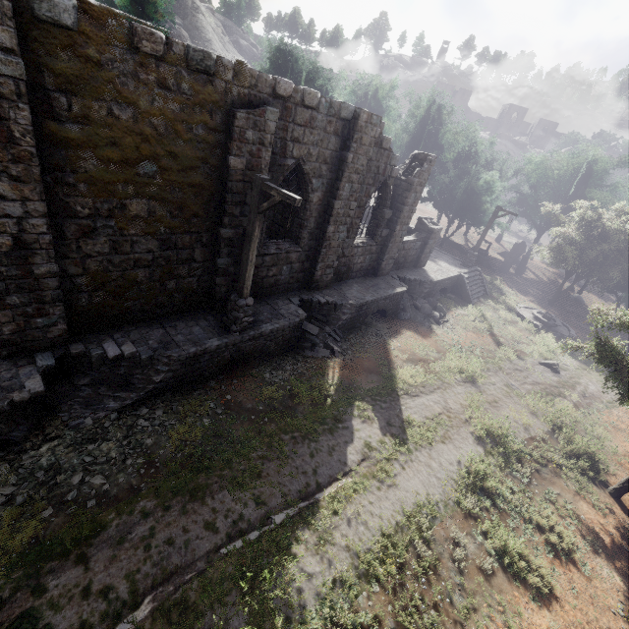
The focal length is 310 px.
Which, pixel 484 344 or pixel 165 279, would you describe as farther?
pixel 484 344

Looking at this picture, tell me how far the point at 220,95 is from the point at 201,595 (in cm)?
1049

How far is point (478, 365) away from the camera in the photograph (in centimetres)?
1430

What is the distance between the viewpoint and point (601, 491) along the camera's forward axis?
1066cm

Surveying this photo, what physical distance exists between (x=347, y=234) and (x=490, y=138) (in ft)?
107

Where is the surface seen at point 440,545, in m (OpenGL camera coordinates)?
(2.99, -5.48, -7.45)

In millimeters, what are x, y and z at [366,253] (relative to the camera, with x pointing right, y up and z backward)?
(2653, 3159, -16172)

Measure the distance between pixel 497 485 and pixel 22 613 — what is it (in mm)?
11044

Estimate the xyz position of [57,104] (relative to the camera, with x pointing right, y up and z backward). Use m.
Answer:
(-4.79, 3.91, -5.87)

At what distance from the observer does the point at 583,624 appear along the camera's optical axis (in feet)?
22.9

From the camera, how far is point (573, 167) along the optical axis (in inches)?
1328

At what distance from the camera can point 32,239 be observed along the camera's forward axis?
640 centimetres

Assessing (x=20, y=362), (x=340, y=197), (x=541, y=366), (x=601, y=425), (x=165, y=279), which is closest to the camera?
(x=20, y=362)

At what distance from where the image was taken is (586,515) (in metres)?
9.62

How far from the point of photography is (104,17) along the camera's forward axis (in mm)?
5676

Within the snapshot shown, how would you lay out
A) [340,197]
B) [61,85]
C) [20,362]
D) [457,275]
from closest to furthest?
[61,85] → [20,362] → [340,197] → [457,275]

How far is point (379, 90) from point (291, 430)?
35662 mm

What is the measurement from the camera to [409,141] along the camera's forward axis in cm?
3231

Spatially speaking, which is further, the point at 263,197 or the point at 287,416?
the point at 287,416

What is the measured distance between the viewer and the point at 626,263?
23.9 m

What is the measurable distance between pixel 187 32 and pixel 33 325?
7154 centimetres

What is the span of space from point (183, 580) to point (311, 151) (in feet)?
37.5

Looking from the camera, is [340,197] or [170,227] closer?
[170,227]
